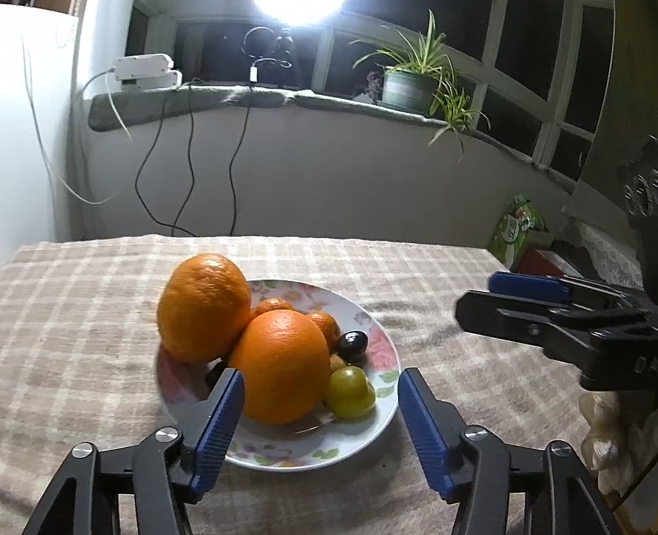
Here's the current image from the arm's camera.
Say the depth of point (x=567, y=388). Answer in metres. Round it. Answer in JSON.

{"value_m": 0.26}

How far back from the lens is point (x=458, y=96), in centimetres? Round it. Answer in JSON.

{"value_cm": 55}

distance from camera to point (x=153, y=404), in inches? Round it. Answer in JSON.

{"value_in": 7}

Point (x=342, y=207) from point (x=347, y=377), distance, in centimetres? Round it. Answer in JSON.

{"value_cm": 58}

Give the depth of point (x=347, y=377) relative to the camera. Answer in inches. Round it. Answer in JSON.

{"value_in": 7}

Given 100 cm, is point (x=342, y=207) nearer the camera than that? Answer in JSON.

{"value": true}

